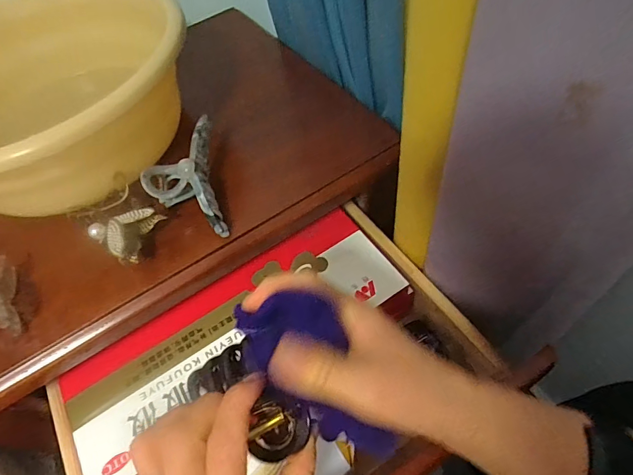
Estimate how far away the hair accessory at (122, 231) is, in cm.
35.2
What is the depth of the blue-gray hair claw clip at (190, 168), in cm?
37.4
